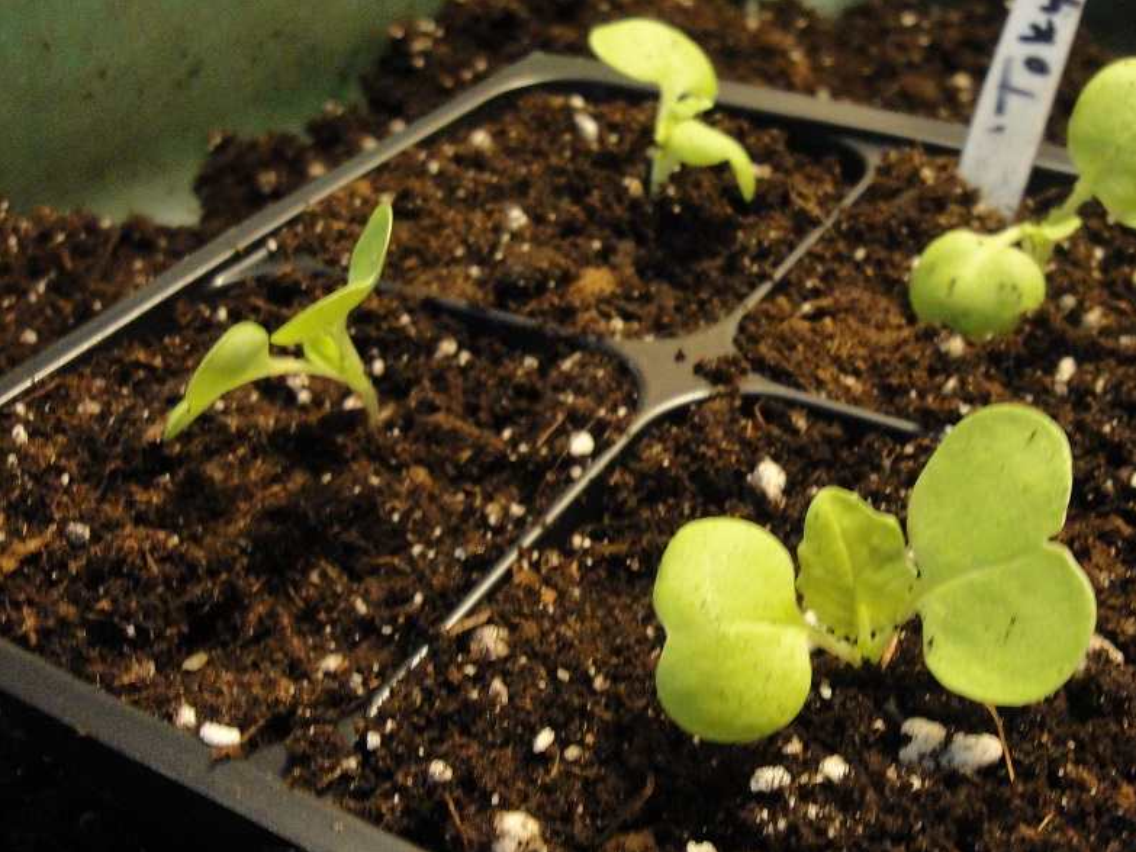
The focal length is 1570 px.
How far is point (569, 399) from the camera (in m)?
0.141
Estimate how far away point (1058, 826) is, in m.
0.106
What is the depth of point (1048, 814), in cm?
10.7
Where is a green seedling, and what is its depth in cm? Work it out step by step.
Pixel: (885, 582)
Edge pixels: (660, 656), (1064, 523)
Apparent span = √((1064 − 660)² + (656 − 523)²) = 425 px
Actual span ≈ 2.8 cm
Depth = focal length × actual span / apparent span = 1570 × 2.8 / 425 = 10.3 cm
